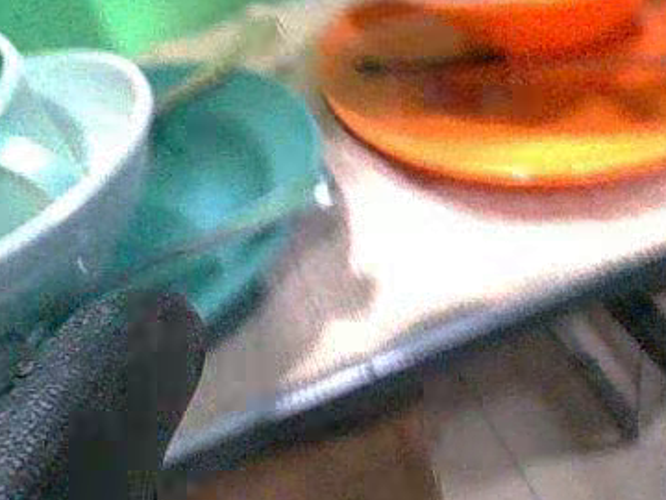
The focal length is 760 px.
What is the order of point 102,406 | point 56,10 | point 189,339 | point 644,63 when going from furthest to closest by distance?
point 56,10, point 644,63, point 189,339, point 102,406

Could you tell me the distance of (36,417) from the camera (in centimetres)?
6.7

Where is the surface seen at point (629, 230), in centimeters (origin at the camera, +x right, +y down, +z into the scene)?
(11.0, -0.7, 27.5)

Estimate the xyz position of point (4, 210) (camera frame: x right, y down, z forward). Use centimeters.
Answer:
(-11.1, -1.3, 26.0)

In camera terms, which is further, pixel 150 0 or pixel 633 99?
pixel 150 0

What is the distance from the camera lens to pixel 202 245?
0.887 ft

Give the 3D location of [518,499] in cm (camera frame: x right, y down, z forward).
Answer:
(21.7, 29.1, 86.5)

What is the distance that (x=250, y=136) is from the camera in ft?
1.10

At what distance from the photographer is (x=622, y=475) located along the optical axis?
33.75 inches

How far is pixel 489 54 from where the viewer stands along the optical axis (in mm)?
368

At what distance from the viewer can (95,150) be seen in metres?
0.31

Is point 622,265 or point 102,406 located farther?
point 622,265

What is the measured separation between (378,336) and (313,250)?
5.2cm

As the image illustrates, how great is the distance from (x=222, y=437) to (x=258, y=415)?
0.045 ft

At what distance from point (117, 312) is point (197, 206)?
0.805 feet

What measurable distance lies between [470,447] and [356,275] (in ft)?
2.25

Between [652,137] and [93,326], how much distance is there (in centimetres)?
26.6

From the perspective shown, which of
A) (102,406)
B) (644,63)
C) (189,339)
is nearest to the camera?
(102,406)

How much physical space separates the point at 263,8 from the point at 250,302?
263mm

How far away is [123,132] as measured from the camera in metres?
0.30

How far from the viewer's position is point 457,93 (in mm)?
355

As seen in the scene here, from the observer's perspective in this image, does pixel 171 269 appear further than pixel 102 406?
Yes

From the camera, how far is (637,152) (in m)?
0.29
